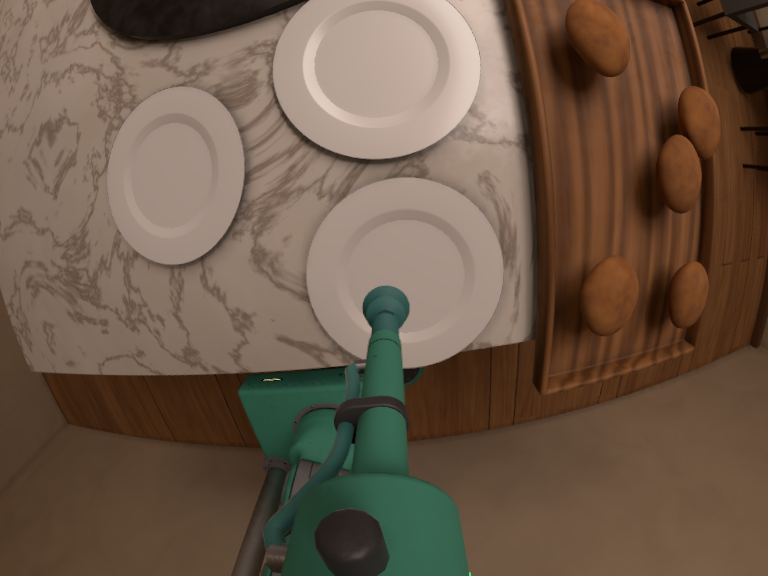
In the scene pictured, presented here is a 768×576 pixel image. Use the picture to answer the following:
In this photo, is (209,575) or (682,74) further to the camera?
(209,575)

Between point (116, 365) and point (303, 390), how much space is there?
0.49m

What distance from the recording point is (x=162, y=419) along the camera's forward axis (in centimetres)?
181.1

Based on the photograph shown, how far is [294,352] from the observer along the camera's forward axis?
1.911 feet

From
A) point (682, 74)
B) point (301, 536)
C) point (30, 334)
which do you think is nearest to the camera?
point (301, 536)

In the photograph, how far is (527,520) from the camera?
113.1 centimetres

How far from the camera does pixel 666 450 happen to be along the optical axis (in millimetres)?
1192

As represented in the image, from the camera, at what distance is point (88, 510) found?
1.14m

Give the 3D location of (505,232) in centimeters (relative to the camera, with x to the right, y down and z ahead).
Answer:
(19.7, -9.0, 51.1)

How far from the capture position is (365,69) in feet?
1.41

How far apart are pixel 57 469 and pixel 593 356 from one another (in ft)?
10.86

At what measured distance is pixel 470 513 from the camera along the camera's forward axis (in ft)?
4.08

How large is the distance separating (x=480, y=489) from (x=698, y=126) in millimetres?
1625

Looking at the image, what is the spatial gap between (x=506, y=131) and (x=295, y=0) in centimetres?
40.4

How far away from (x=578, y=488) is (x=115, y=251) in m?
1.94

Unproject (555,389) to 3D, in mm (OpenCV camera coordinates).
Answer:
(322, 191, 550)

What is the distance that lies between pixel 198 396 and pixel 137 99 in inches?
69.56

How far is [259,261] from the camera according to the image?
20.88 inches

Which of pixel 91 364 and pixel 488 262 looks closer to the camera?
pixel 488 262

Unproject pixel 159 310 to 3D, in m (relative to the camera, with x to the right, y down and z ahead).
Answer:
(-0.449, 0.045, 0.562)

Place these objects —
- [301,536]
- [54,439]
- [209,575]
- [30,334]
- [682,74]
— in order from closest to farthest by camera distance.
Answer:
1. [301,536]
2. [682,74]
3. [30,334]
4. [209,575]
5. [54,439]

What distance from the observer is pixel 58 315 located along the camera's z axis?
22.68 inches
